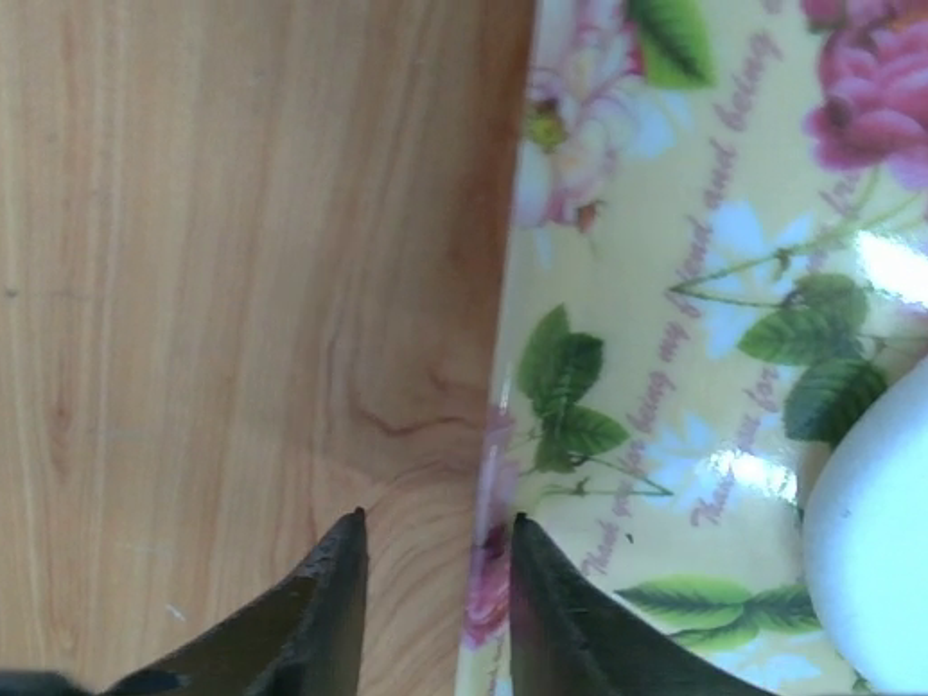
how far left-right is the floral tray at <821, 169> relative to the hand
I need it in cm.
5.3 centimeters to the right.
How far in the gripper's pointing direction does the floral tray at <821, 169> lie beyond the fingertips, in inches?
0.6 inches.
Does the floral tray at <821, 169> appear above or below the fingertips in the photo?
Above.
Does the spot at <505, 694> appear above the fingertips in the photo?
No.
